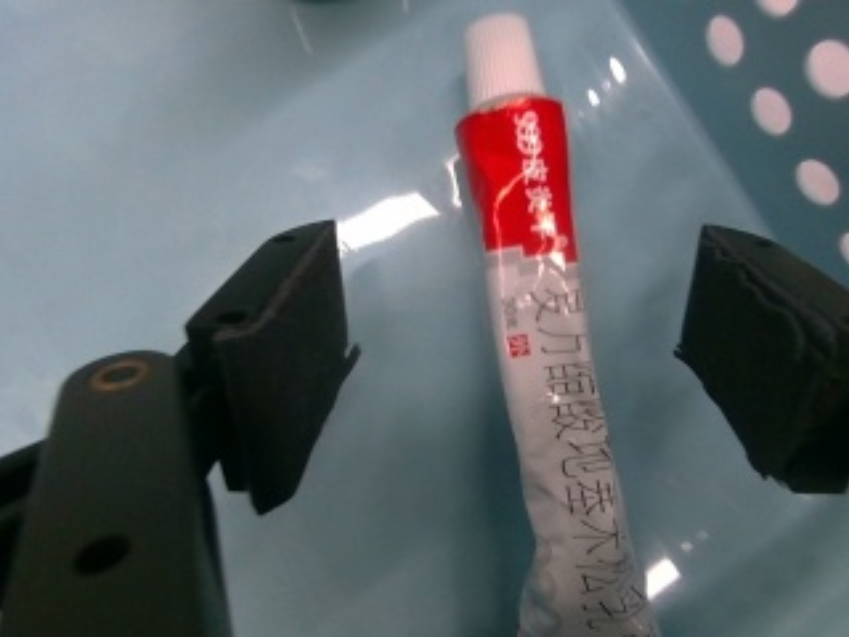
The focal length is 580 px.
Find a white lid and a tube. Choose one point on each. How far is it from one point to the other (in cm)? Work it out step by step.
White lid: at (502, 70), depth ≈ 10.0 cm
Tube: at (585, 601), depth ≈ 9.6 cm
Gap across the image ≈ 9.2 cm
Depth gap = 10.0 - 9.6 = 0.4 cm
Total distance = √(gap across the image² + depth gap²) = √(9.2² + 0.4²) = 9.2 cm
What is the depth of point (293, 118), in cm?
11.7
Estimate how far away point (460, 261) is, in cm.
11.8
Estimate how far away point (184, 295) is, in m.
0.115
